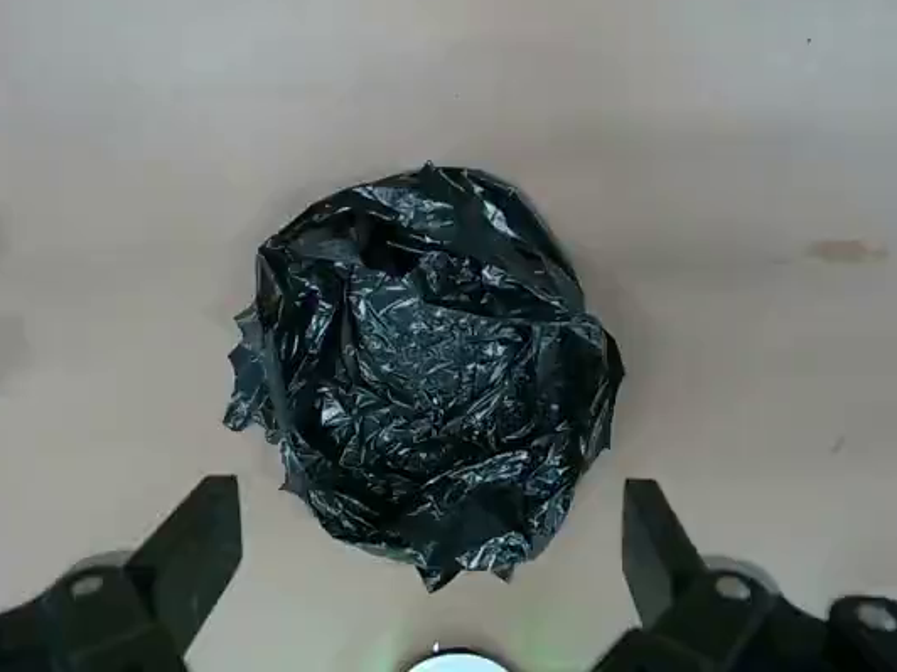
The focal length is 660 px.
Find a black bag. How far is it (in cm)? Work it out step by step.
Location: (427, 373)
Edges: (291, 223), (565, 512)
Size in the image = √((565 − 291)² + (512 − 223)²) = 398 px
True size ≈ 35.6 cm
Distance from the camera = focal length × true size / size in the image = 660 × 35.6 / 398 = 59.0 cm
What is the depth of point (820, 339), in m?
0.623
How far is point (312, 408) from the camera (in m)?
0.609
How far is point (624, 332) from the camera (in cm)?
61.4
